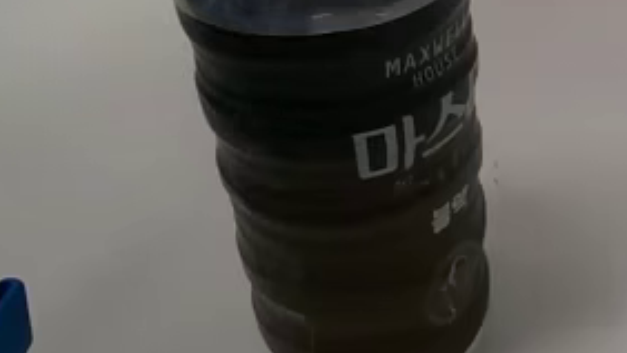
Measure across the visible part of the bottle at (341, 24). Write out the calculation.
Physical size ≈ 6.1 cm
Edges: (186, 34), (468, 16)
Apparent size = √((468 − 186)² + (34 − 16)²) = 283 px
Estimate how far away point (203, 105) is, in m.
0.202
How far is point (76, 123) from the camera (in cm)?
36.4
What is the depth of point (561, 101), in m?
0.336
